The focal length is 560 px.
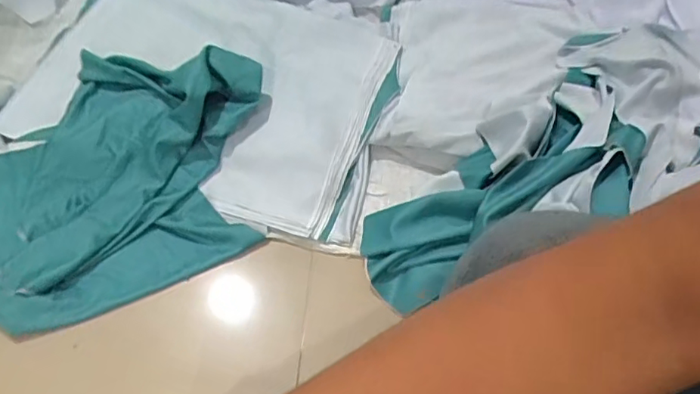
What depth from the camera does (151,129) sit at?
23.45 inches

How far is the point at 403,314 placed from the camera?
1.783 ft

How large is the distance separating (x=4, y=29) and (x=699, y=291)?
32.64 inches

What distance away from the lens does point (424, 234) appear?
1.833ft

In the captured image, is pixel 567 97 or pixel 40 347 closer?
pixel 40 347

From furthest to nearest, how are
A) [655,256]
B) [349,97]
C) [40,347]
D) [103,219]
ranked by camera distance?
[349,97], [103,219], [40,347], [655,256]

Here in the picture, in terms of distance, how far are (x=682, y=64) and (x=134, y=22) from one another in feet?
2.13

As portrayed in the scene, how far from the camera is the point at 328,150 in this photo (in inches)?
24.71

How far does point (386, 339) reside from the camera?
310 millimetres

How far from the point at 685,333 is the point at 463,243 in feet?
0.94

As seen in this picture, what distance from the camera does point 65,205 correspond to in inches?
23.00

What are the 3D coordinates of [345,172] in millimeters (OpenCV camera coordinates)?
(-5, -27, 602)

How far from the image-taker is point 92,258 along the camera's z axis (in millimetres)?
559

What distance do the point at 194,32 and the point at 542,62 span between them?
0.43 metres

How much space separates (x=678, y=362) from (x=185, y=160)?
47.6 cm

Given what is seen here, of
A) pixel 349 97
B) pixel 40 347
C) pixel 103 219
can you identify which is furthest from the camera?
pixel 349 97

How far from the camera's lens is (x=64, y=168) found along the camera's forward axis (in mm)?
597

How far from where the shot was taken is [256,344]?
1.756ft

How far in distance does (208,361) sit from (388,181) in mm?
263

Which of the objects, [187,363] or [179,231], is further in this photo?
[179,231]

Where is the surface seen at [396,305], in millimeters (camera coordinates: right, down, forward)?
(46, 107, 550)

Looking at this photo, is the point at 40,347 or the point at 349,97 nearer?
the point at 40,347

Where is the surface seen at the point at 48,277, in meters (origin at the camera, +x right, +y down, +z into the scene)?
(-0.289, 0.077, 0.538)
